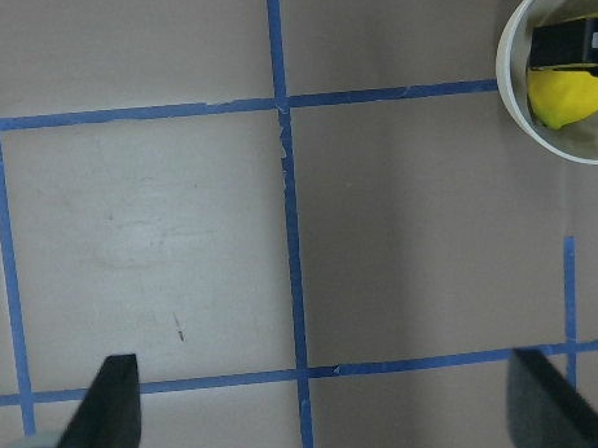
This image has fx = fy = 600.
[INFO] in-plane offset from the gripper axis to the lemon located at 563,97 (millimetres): right 204, up 62
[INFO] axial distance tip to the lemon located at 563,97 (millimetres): 301
